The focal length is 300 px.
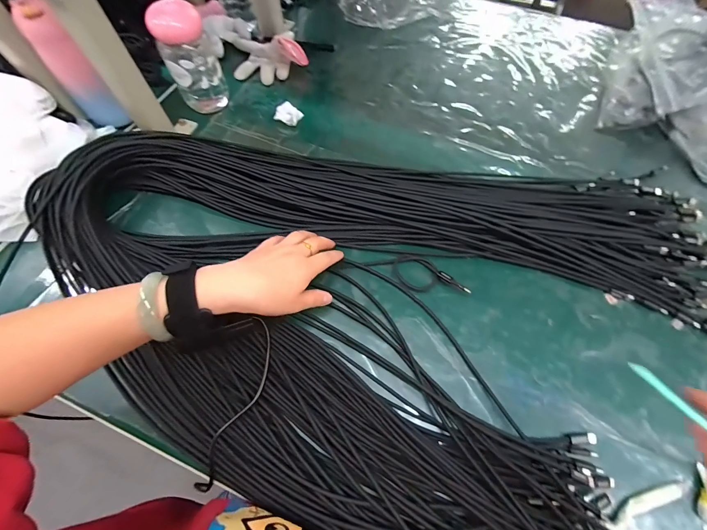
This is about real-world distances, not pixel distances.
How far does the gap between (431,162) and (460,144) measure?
0.233ft

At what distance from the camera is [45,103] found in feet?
1.364

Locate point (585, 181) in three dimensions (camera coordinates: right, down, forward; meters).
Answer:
(0.334, -0.120, 0.436)

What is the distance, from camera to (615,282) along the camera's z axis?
1.215ft

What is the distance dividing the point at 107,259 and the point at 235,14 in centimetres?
54.9

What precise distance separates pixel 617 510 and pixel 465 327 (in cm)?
20.2

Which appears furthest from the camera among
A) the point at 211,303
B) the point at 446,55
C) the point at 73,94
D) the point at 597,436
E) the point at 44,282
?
the point at 446,55

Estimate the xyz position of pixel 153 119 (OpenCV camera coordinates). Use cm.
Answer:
(-27.8, -20.2, 42.1)

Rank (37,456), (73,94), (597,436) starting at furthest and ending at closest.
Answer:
1. (37,456)
2. (73,94)
3. (597,436)

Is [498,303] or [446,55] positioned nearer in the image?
[498,303]

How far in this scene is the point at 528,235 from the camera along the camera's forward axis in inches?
14.59

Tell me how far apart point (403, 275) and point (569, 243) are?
205 mm

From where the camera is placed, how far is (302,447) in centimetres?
28.1

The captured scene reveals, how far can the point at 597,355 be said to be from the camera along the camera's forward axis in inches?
13.34

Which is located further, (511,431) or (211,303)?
(511,431)

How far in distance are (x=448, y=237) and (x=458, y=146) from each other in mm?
186

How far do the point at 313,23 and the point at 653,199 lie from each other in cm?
69.7

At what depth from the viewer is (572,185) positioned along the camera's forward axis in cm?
43.2

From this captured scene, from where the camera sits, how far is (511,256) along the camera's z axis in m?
0.381

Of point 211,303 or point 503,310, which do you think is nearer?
point 211,303

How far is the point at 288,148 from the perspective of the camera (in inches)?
18.54

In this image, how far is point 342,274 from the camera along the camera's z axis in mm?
376

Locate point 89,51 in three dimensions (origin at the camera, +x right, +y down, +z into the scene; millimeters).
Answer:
(-286, -231, 327)
